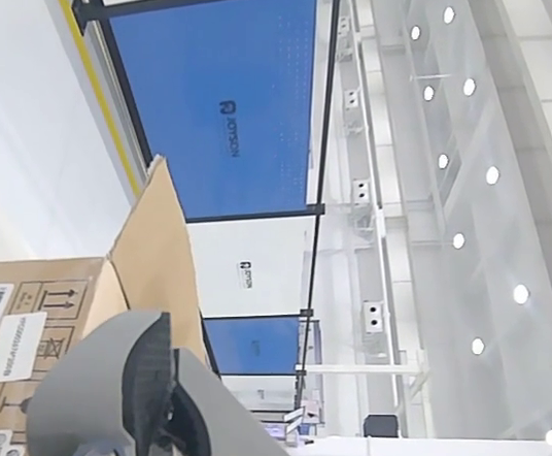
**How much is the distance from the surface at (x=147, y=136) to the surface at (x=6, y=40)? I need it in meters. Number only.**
1.30

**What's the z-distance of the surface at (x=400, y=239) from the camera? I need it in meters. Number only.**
7.63

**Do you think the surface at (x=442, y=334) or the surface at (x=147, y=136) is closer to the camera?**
surface at (x=147, y=136)

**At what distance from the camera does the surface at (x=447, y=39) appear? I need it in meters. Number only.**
8.80

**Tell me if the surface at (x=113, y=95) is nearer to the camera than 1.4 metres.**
No

